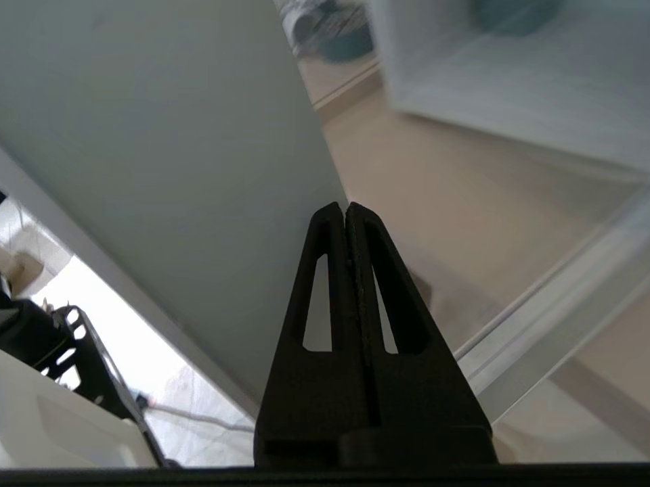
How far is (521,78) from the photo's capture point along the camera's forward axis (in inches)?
21.39

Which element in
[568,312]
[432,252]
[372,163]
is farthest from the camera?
[372,163]

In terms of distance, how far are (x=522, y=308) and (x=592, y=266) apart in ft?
0.24

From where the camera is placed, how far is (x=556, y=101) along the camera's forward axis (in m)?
0.49

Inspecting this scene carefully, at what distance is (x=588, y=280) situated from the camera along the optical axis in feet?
1.28

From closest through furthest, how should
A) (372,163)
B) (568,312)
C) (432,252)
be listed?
1. (568,312)
2. (432,252)
3. (372,163)

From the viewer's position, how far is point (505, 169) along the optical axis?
518 mm

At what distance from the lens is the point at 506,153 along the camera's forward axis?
1.754 feet

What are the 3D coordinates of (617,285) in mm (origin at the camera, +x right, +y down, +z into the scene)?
(246, 35, 378)

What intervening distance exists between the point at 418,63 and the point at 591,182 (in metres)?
0.27

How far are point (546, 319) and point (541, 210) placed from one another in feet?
0.43

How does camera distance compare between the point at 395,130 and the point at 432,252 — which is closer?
the point at 432,252

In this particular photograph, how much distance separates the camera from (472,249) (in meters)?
0.46

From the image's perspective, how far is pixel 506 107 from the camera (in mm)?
516

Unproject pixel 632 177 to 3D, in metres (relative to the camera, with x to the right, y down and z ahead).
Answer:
(0.296, -0.064, 0.433)

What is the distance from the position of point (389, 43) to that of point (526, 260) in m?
0.32

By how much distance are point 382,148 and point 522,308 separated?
323 millimetres

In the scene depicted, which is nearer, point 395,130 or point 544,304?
point 544,304

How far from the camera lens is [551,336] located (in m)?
0.37

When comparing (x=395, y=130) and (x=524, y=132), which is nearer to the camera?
(x=524, y=132)

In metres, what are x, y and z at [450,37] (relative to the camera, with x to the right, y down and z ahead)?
(0.168, -0.277, 0.596)

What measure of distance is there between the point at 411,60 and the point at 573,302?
1.226 feet

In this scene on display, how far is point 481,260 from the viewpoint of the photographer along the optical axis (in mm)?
445
